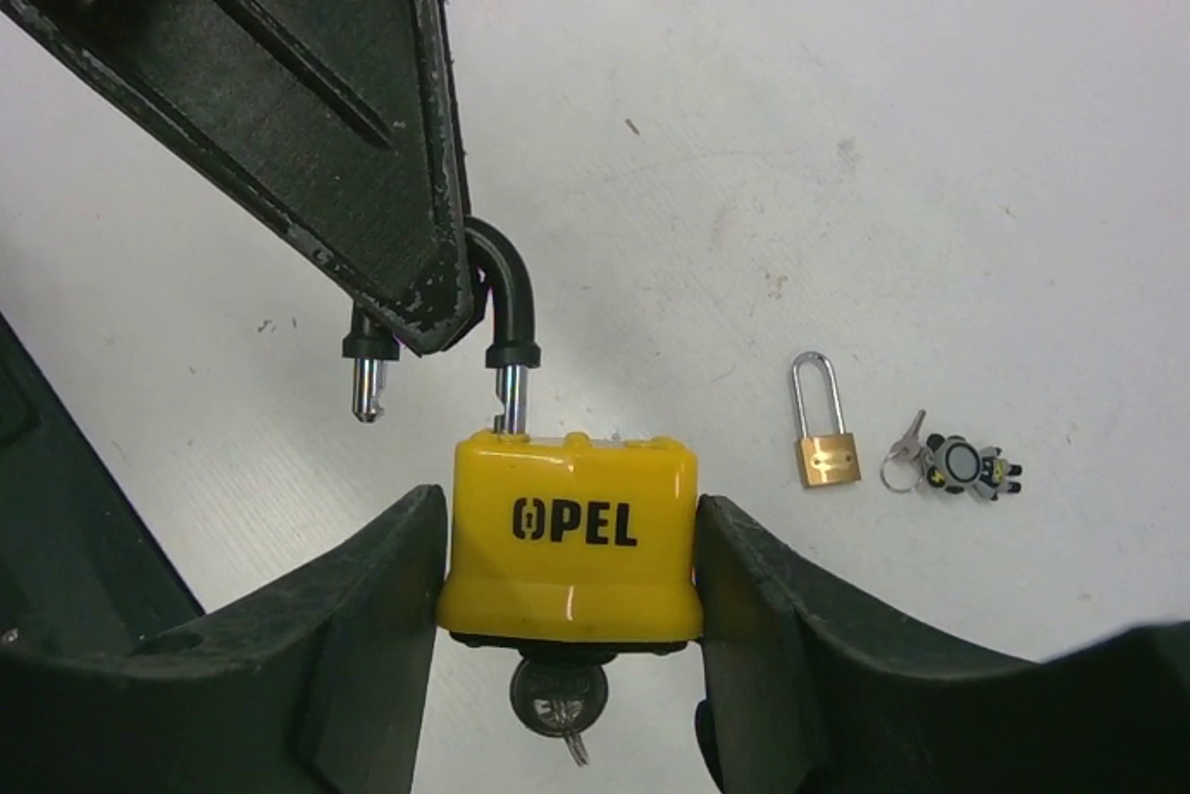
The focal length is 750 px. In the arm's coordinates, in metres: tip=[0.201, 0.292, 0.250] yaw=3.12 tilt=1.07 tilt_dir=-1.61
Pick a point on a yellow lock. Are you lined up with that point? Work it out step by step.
Yellow lock: pixel (570, 507)
Where the gripper would land if lowered straight down: (568, 503)
Gap right in the picture ≈ 0.000 m
Gap up in the picture ≈ -0.002 m
Picture right, in the arm's axes = (cos(yaw), sin(yaw)) = (cos(3.12), sin(3.12)) = (-1.000, 0.022)
Picture up, in the arm's axes = (-sin(yaw), cos(yaw)) = (-0.022, -1.000)
Move = gap right × picture right + gap up × picture up = 0.000 × (-1.000, 0.022) + (-0.002) × (-0.022, -1.000) = (0.000, 0.002) m
New position = tip + move = (0.201, 0.292) + (0.000, 0.002) = (0.201, 0.294) m
Distance to move = √(0.000² + 0.002²) = 0.002 m
Lined up (within 0.02 m)? 0.002 < 0.02, so yes
